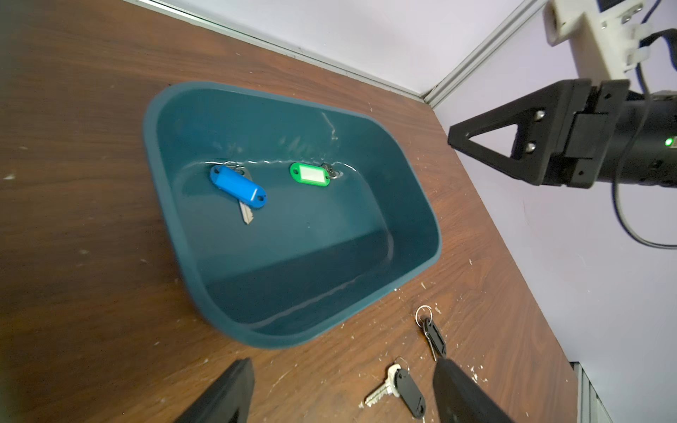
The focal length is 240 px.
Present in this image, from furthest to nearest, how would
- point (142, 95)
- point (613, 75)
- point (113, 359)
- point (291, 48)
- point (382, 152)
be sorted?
point (291, 48) → point (382, 152) → point (142, 95) → point (613, 75) → point (113, 359)

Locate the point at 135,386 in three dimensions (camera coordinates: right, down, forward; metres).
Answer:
(-0.113, 0.082, 0.131)

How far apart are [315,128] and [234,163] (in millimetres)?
89

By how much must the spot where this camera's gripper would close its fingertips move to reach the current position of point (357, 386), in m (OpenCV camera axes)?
(0.016, 0.079, 0.113)

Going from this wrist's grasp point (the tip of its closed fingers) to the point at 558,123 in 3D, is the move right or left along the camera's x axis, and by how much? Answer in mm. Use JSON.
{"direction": "right", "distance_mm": 154}

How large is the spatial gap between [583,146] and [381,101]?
0.376 m

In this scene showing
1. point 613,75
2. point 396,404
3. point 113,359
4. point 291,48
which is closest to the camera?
point 113,359

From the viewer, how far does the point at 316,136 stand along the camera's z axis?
0.260m

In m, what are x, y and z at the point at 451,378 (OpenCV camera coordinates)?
(0.038, 0.047, 0.080)

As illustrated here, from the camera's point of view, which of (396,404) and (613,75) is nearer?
(613,75)

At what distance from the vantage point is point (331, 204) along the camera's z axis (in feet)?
0.896

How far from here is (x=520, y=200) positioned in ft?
1.902

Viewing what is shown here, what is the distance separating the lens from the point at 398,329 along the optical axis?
10.35 inches

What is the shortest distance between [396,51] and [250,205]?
1.522 feet

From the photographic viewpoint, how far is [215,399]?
0.069m

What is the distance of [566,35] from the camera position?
183 millimetres

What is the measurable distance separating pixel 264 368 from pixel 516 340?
46.4 cm

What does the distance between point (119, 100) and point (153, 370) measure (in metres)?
0.189

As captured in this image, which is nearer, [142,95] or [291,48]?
[142,95]

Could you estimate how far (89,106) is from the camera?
173 millimetres

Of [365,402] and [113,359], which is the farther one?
[365,402]

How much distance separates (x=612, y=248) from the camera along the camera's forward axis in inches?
19.50

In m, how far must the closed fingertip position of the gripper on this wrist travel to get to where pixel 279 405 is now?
0.107

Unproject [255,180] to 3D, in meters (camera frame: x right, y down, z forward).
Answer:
(-0.079, -0.042, 0.225)

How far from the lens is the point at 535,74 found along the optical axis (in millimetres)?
524

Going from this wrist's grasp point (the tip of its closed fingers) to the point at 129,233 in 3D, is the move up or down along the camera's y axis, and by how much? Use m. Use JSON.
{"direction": "up", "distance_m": 0.047}

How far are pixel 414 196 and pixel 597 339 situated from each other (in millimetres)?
622
